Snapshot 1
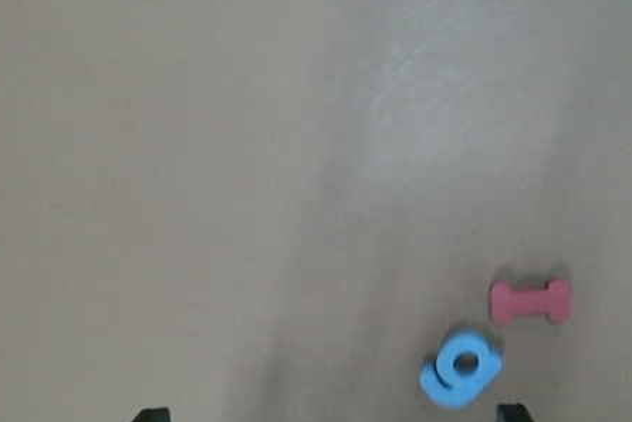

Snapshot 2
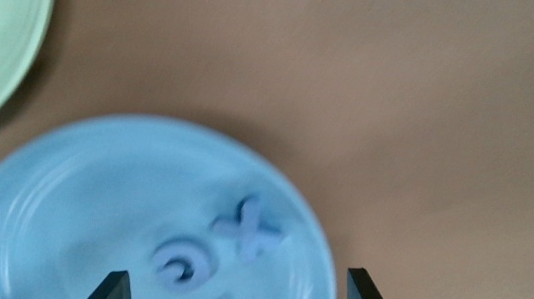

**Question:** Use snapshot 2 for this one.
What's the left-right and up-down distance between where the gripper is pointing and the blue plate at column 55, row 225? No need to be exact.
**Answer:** left 100 millimetres, up 11 millimetres

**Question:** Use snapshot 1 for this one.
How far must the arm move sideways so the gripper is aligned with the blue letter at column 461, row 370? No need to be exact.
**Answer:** right 50 millimetres

